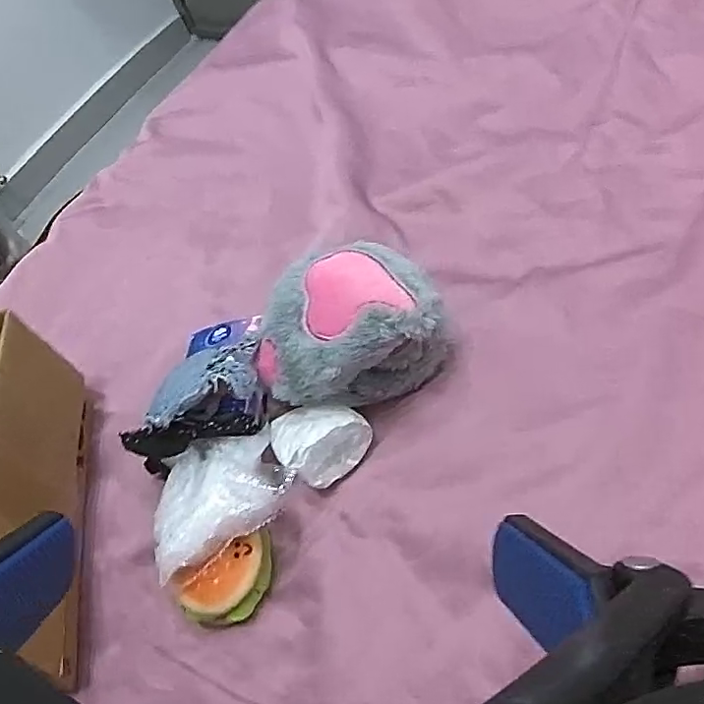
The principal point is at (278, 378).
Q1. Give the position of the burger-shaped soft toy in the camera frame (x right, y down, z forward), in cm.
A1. (-2.7, 10.6, 31.9)

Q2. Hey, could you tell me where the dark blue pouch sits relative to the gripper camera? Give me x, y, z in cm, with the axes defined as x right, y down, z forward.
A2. (-4.0, 2.8, 34.8)

